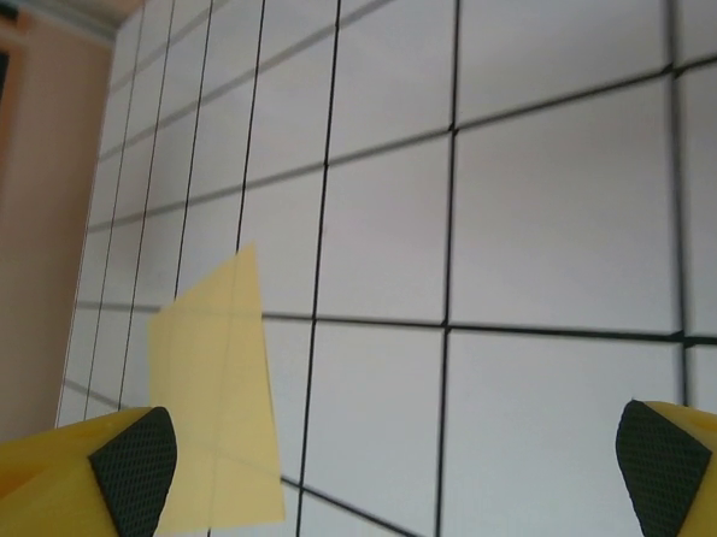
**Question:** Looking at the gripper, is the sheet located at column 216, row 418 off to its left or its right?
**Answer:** Confirmed: left.

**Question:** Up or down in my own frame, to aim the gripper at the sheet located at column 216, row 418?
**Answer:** It's down in the gripper's frame.

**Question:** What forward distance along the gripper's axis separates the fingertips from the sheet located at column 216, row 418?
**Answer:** The sheet located at column 216, row 418 is 7.7in ahead.

